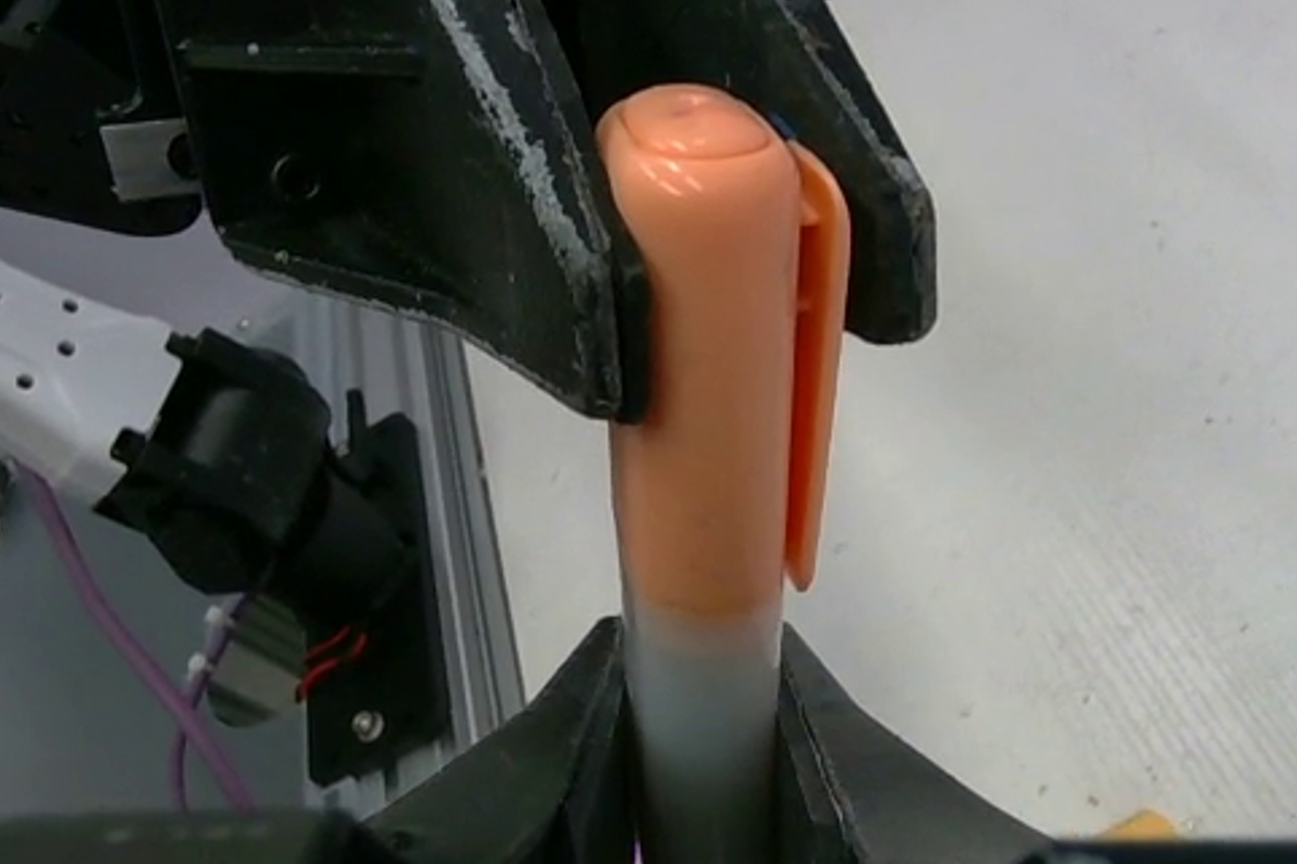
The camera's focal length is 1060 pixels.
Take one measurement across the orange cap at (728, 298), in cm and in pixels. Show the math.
True size ≈ 4.2 cm
Edge pixels: (719, 92), (743, 611)
Size in the image = √((743 − 719)² + (611 − 92)²) = 520 px
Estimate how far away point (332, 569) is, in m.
0.465
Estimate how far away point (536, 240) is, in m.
0.074
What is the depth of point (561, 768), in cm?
8.9
